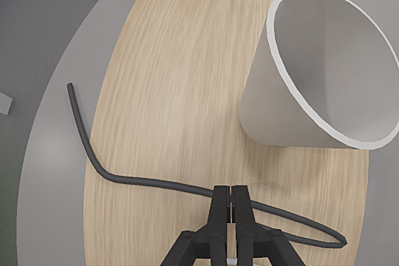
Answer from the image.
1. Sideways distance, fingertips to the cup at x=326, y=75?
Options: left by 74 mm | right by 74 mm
right by 74 mm
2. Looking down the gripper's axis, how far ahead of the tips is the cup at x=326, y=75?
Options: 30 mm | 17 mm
30 mm
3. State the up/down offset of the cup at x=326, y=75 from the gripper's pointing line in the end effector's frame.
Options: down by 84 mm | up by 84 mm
up by 84 mm
